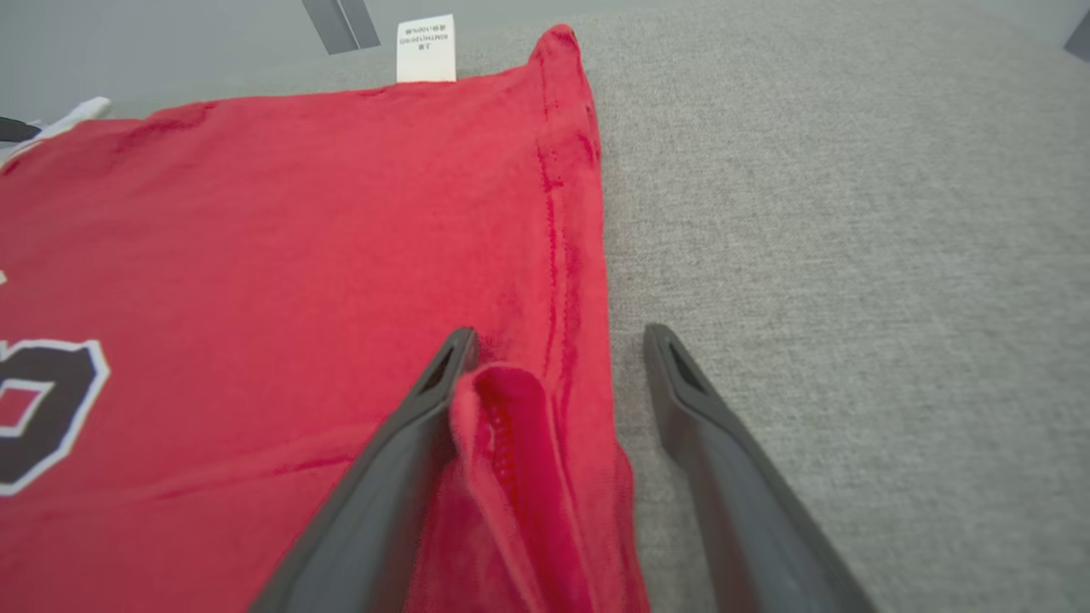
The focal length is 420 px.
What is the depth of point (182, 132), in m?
0.185
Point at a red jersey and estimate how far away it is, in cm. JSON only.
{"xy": [259, 243], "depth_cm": 13.7}
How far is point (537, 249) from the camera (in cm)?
12.0
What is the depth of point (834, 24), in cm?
20.1
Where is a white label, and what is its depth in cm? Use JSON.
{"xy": [426, 35], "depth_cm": 18.7}
